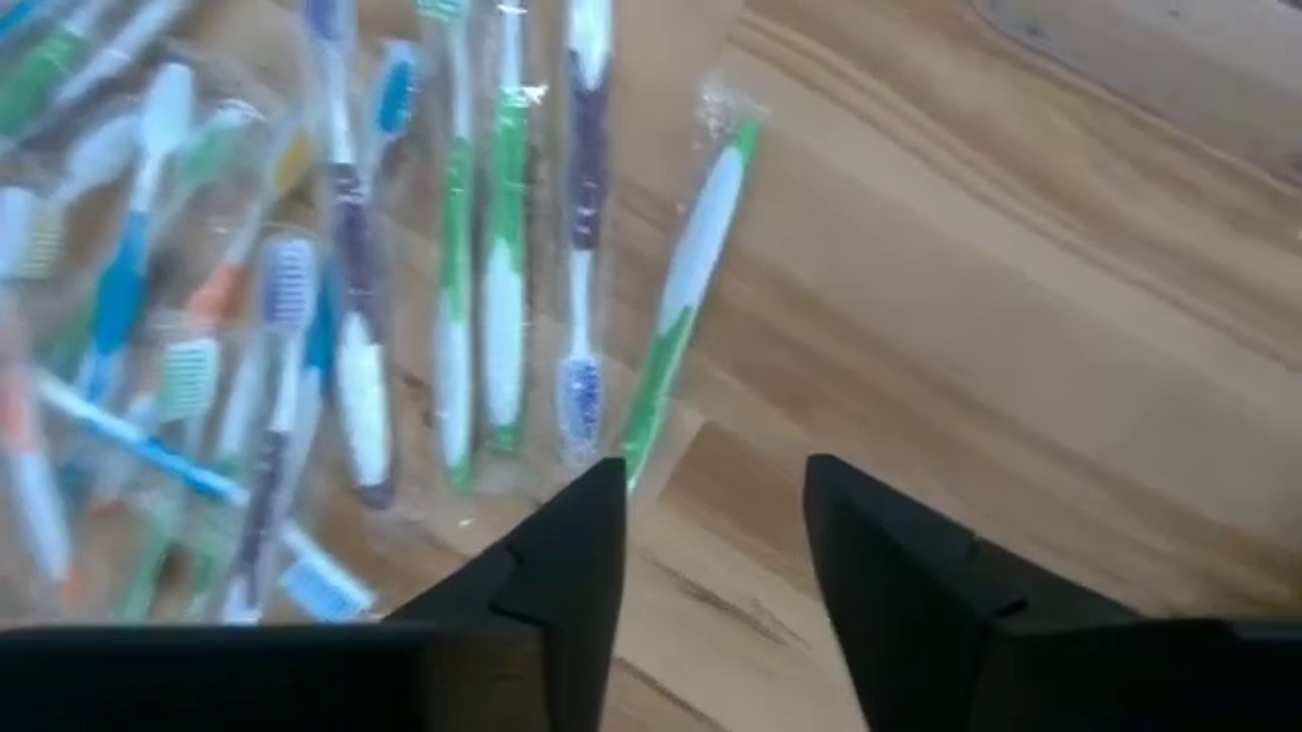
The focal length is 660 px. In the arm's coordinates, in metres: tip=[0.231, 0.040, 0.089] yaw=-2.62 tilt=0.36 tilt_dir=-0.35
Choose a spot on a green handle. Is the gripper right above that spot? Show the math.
Green handle: at (666, 354)
Going straight down, the gripper lands at: (774, 397)
Gap right in the picture ≈ -0.034 m
Gap up in the picture ≈ 0.013 m
Picture right, in the arm's axes = (cos(yaw), sin(yaw)) = (cos(-2.62), sin(-2.62)) = (-0.867, -0.498)
Picture up, in the arm's axes = (-sin(yaw), cos(yaw)) = (0.498, -0.867)
Move = gap right × picture right + gap up × picture up = -0.034 × (-0.867, -0.498) + 0.013 × (0.498, -0.867) = (0.036, 0.006) m
Target = tip + move = (0.231, 0.040) + (0.036, 0.006) = (0.267, 0.046) m
Length of the move = √(0.036² + 0.006²) = 0.036 m
Lined up (within 0.02 m)? 0.036 ≥ 0.02, so no
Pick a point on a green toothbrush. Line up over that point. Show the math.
Green toothbrush: at (698, 253)
Going straight down, the gripper lands at: (774, 397)
Gap right in the picture ≈ -0.025 m
Gap up in the picture ≈ 0.045 m
Picture right, in the arm's axes = (cos(yaw), sin(yaw)) = (cos(-2.62), sin(-2.62)) = (-0.867, -0.498)
Picture up, in the arm's axes = (-sin(yaw), cos(yaw)) = (0.498, -0.867)
Move = gap right × picture right + gap up × picture up = -0.025 × (-0.867, -0.498) + 0.045 × (0.498, -0.867) = (0.044, -0.027) m
Target = tip + move = (0.231, 0.040) + (0.044, -0.027) = (0.275, 0.013) m
Length of the move = √(0.044² + (-0.027)²) = 0.052 m
Lined up to begin with (within 0.02 m)? 0.052 ≥ 0.02, so no
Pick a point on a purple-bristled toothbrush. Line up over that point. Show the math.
Purple-bristled toothbrush: at (369, 358)
Going straight down, the gripper lands at: (774, 397)
Gap right in the picture ≈ -0.136 m
Gap up in the picture ≈ 0.011 m
Picture right, in the arm's axes = (cos(yaw), sin(yaw)) = (cos(-2.62), sin(-2.62)) = (-0.867, -0.498)
Picture up, in the arm's axes = (-sin(yaw), cos(yaw)) = (0.498, -0.867)
Move = gap right × picture right + gap up × picture up = -0.136 × (-0.867, -0.498) + 0.011 × (0.498, -0.867) = (0.123, 0.058) m
Target = tip + move = (0.231, 0.040) + (0.123, 0.058) = (0.354, 0.098) m
Length of the move = √(0.123² + 0.058²) = 0.136 m
Lined up to begin with (within 0.02 m)? 0.136 ≥ 0.02, so no
